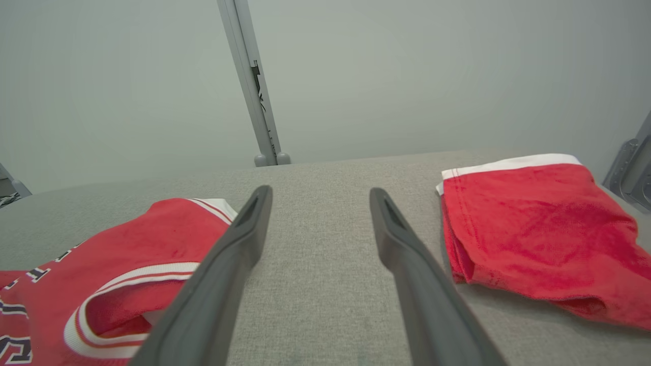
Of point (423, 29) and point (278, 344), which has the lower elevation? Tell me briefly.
Point (278, 344) is lower.

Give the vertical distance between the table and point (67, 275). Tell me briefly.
It's 6.6 cm up.

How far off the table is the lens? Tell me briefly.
The camera is at 19.9 cm.

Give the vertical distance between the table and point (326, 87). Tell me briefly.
It's 4.7 cm up.

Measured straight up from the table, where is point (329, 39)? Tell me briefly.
It's 15.2 cm up.

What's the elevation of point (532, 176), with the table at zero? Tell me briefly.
It's 4.7 cm up.

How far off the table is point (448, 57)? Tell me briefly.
Its height is 9.1 cm.

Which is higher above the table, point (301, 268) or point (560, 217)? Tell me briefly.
It's point (560, 217).

